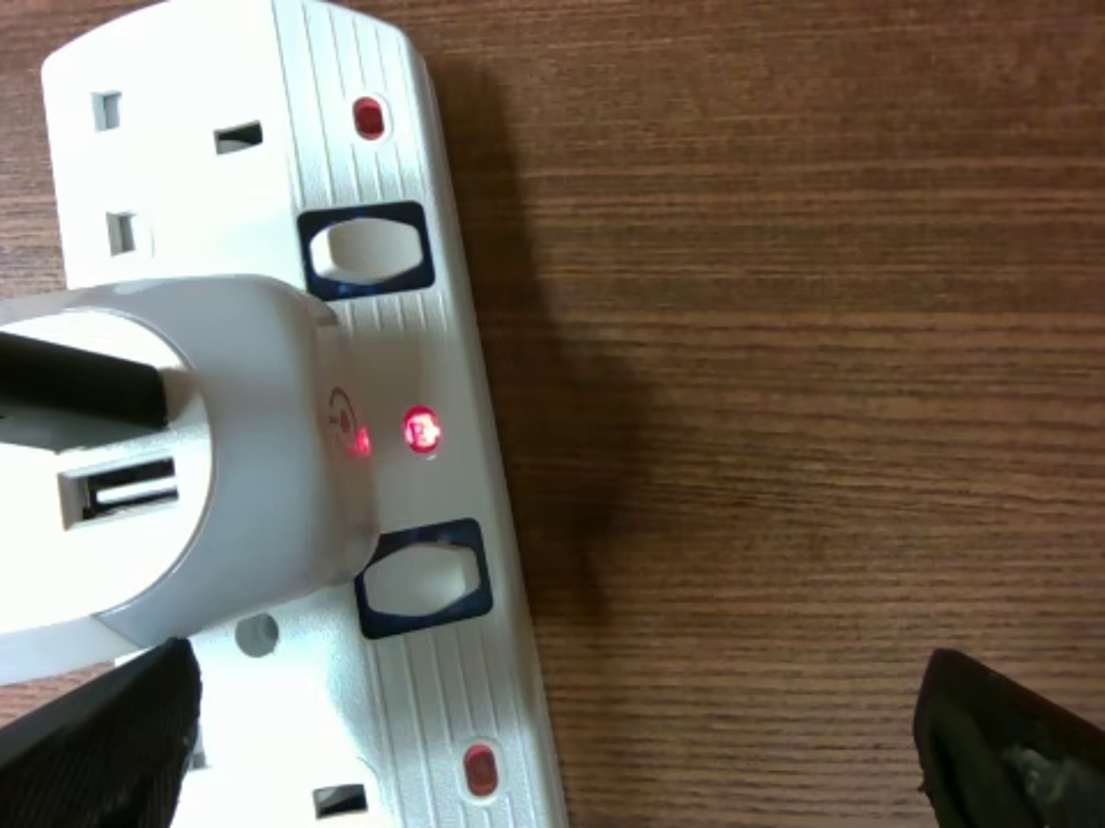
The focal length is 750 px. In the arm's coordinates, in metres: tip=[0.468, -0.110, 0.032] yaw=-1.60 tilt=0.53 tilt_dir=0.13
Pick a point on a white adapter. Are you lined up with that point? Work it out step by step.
White adapter: pixel (31, 560)
Spot straight below the gripper: (579, 627)
Error right in the picture ≈ -0.061 m
Error up in the picture ≈ 0.016 m
Picture right, in the arm's axes = (cos(yaw), sin(yaw)) = (cos(-1.60), sin(-1.60)) = (-0.029, -1.000)
Picture up, in the arm's axes = (-sin(yaw), cos(yaw)) = (1.000, -0.029)
Move = error right · picture right + error up · picture up = -0.061 · (-0.029, -1.000) + 0.016 · (1.000, -0.029) = (0.018, 0.061) m
Target = tip + move = (0.468, -0.110) + (0.018, 0.061) = (0.486, -0.049) m
Length of the move = √(0.018² + 0.061²) = 0.064 m
Lined up (within 0.02 m)? 0.064 ≥ 0.02, so no
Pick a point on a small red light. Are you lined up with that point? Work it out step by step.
Small red light: pixel (420, 424)
Spot straight below the gripper: (579, 627)
Error right in the picture ≈ -0.025 m
Error up in the picture ≈ 0.035 m
Picture right, in the arm's axes = (cos(yaw), sin(yaw)) = (cos(-1.60), sin(-1.60)) = (-0.029, -1.000)
Picture up, in the arm's axes = (-sin(yaw), cos(yaw)) = (1.000, -0.029)
Move = error right · picture right + error up · picture up = -0.025 · (-0.029, -1.000) + 0.035 · (1.000, -0.029) = (0.036, 0.024) m
Target = tip + move = (0.468, -0.110) + (0.036, 0.024) = (0.504, -0.086) m
Length of the move = √(0.036² + 0.024²) = 0.043 m
Lined up (within 0.02 m)? 0.043 ≥ 0.02, so no
